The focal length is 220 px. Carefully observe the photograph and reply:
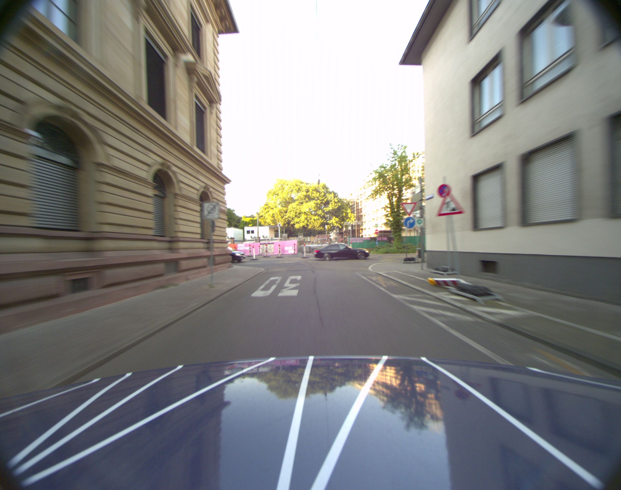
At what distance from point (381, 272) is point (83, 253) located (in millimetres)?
11710

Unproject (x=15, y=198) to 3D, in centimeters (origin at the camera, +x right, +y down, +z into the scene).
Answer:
(-553, -92, 407)

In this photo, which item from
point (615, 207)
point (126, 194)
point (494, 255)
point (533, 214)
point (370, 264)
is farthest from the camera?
point (370, 264)

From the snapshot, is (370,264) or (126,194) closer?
(126,194)

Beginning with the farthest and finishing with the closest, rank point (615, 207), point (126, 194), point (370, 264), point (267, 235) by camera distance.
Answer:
point (267, 235)
point (370, 264)
point (126, 194)
point (615, 207)

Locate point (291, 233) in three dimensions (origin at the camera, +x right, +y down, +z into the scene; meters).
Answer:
(-5.11, -3.57, 55.92)

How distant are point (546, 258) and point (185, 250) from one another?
39.6 ft

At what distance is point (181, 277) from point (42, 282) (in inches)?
179

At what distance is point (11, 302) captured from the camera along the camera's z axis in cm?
381

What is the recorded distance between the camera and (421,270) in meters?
11.4

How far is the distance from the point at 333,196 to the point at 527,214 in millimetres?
53705

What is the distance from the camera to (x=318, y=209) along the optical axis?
56.2m

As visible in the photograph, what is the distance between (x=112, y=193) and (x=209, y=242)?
623 centimetres

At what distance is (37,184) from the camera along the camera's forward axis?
4776mm

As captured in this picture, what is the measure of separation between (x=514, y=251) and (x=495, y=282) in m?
1.21

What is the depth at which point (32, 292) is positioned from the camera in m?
4.11

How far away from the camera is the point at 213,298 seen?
6.96 meters

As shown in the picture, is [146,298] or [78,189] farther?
[146,298]

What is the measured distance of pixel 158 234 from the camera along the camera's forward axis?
8.56 m

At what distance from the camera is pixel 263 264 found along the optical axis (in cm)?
1861

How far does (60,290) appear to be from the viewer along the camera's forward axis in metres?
4.67

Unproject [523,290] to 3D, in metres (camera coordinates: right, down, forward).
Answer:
(5.99, 1.22, 6.17)

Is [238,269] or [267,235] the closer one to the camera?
[238,269]
